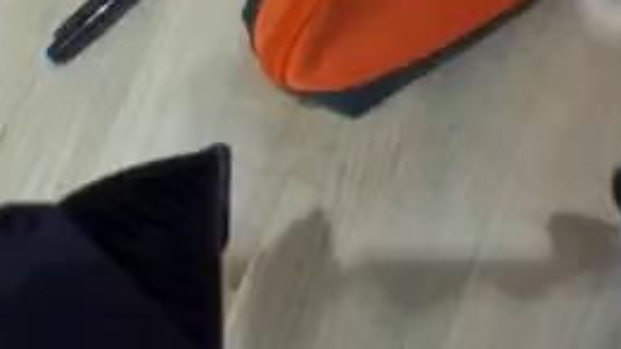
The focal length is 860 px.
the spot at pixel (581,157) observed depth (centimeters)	38.6
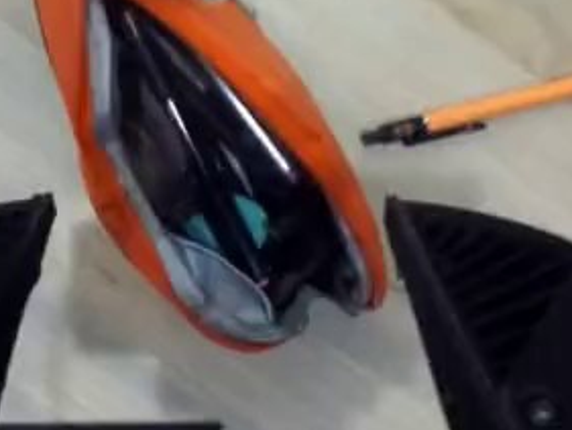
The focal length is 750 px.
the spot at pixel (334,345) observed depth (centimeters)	39.7
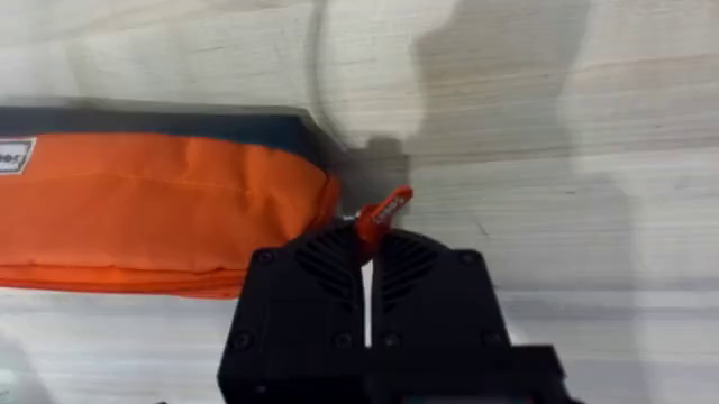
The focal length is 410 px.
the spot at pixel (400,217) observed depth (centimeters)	24.7
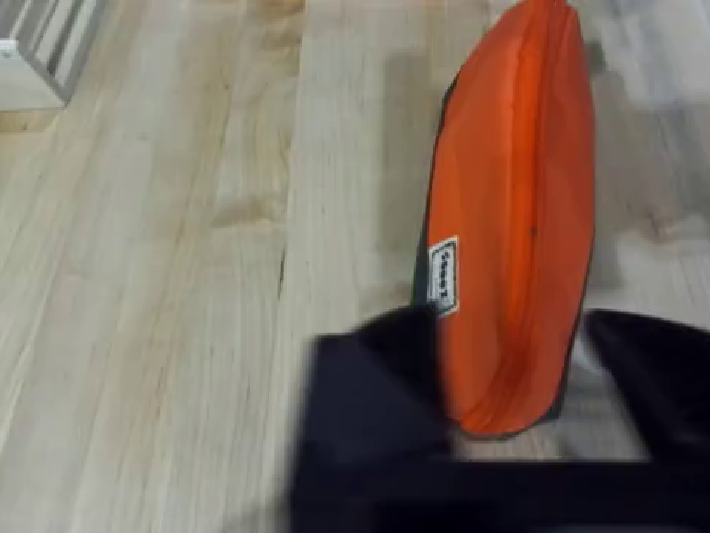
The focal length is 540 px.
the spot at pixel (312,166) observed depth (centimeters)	34.2
